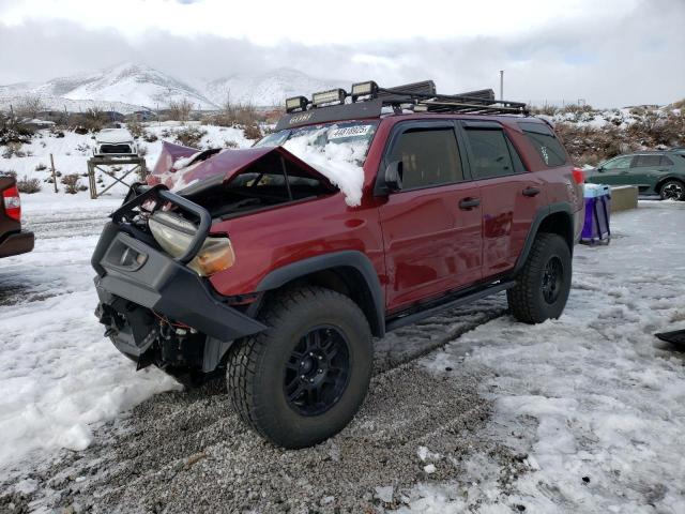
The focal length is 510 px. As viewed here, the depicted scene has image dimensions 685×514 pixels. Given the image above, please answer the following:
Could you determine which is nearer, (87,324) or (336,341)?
(336,341)

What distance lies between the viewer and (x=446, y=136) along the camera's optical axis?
367cm

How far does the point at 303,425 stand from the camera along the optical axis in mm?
2594

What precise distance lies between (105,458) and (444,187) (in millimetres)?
2568

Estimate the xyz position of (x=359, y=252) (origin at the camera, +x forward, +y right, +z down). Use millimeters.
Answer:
(2818, 91, -26)

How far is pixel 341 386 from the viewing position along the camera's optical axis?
2793 millimetres

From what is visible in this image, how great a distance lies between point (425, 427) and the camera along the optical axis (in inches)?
112

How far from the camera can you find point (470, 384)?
3350 millimetres

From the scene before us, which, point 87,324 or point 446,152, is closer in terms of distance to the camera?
point 446,152

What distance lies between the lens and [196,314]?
2.26 metres

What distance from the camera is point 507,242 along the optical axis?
398cm

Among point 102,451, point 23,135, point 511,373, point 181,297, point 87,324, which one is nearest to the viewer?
point 181,297

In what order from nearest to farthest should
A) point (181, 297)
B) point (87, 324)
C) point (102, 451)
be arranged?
1. point (181, 297)
2. point (102, 451)
3. point (87, 324)

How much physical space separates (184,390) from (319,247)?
147 centimetres

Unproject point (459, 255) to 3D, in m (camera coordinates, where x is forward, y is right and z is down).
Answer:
(3.55, 0.81, -0.01)

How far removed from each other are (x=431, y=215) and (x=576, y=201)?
86.4 inches

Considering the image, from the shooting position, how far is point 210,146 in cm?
2253

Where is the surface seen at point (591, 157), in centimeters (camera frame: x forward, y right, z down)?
(2402, 1166, -464)

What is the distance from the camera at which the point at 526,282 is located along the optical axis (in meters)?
4.28

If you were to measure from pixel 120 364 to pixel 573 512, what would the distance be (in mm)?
2964

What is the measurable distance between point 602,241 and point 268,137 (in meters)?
6.53

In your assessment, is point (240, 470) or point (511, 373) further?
point (511, 373)

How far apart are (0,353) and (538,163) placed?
4578mm
